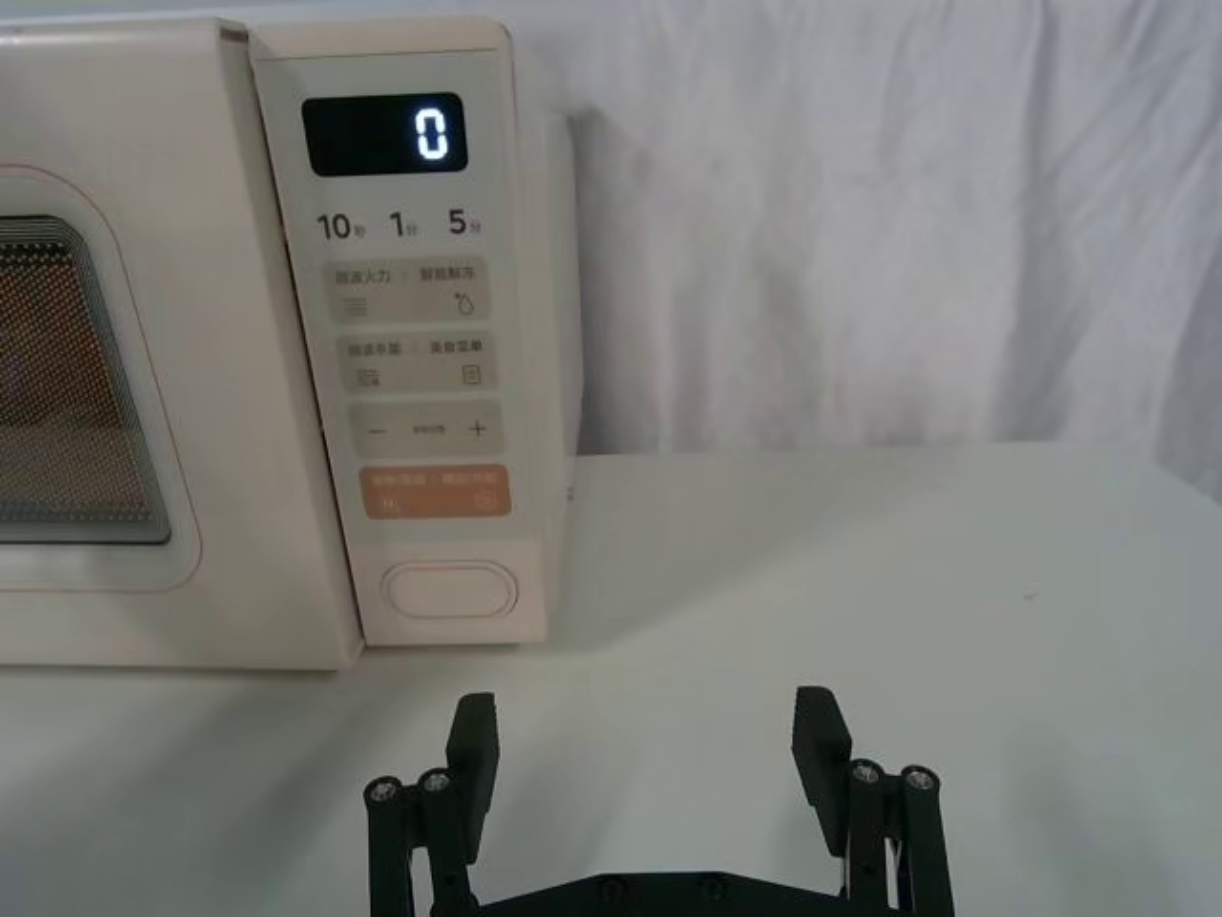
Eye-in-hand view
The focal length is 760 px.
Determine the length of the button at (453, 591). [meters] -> 0.054
